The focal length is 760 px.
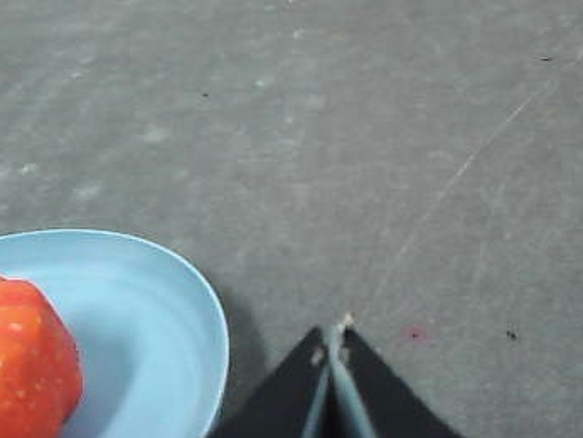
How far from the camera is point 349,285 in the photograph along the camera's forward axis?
1.078 feet

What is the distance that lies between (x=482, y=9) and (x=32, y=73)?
13.46 inches

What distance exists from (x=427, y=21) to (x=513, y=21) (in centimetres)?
6.2

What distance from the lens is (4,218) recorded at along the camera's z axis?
418mm

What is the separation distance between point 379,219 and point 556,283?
9.0 cm

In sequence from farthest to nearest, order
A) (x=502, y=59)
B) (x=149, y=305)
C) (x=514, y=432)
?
1. (x=502, y=59)
2. (x=149, y=305)
3. (x=514, y=432)

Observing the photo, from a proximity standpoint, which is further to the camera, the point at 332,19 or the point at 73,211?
the point at 332,19

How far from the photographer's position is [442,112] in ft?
1.44

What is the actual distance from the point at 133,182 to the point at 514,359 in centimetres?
23.7

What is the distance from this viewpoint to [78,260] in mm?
351

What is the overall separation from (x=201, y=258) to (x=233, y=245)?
1.7 cm

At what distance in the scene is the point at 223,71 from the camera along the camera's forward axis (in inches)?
21.09

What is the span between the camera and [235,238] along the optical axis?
37.0cm

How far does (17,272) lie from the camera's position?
1.158ft

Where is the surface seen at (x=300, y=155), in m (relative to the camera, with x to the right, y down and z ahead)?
(0.005, -0.035, 0.423)

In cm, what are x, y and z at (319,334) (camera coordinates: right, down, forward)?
(0.5, 1.9, 12.7)

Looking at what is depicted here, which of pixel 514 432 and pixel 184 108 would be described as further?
pixel 184 108

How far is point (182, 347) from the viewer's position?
305mm

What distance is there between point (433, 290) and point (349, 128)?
0.496ft

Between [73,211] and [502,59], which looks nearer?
[73,211]

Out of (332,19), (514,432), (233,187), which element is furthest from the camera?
(332,19)

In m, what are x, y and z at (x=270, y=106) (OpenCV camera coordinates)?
(-0.013, -0.071, 0.479)

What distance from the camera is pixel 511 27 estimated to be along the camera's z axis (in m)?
0.52
